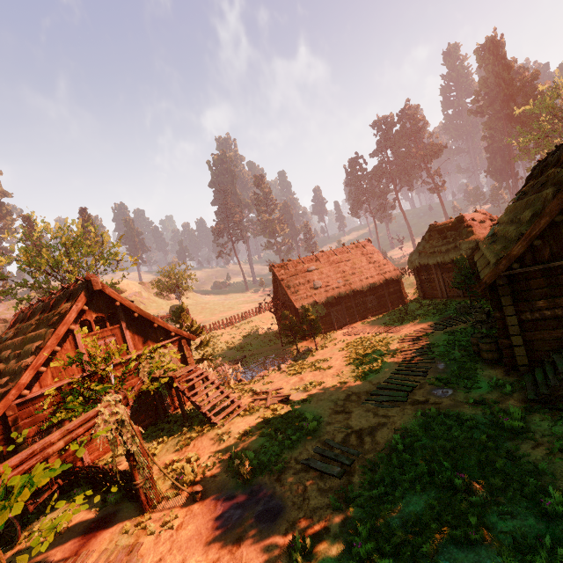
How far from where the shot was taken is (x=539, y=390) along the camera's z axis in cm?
834

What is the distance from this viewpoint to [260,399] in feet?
45.2

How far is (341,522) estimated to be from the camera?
6.23 m

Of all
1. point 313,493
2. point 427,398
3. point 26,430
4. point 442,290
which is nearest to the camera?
point 26,430

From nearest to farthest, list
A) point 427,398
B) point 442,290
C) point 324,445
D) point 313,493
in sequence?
point 313,493 < point 324,445 < point 427,398 < point 442,290

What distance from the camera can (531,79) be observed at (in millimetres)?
57531

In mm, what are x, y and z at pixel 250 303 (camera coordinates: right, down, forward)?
(-6705, 4627, 60438)

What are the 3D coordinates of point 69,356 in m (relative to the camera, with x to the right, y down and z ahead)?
(-7.55, 2.68, 10.05)

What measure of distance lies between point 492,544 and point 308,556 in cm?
341

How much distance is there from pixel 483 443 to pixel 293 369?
1200 cm

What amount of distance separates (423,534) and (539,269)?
29.7 ft

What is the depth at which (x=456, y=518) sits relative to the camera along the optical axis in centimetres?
560

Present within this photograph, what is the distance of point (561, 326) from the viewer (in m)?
9.55

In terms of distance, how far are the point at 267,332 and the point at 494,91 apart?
7856cm

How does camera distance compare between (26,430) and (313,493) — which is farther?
(313,493)

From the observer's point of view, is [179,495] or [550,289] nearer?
[179,495]

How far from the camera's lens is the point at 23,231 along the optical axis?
24.8 meters

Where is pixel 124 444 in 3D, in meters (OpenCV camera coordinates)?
(-4.59, 4.77, 8.23)

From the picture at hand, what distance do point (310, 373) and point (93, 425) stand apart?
35.9 feet

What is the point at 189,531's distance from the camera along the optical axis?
7215 millimetres

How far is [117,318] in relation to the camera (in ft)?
47.8

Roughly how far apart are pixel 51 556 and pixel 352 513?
8236mm

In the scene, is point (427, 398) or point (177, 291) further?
point (177, 291)
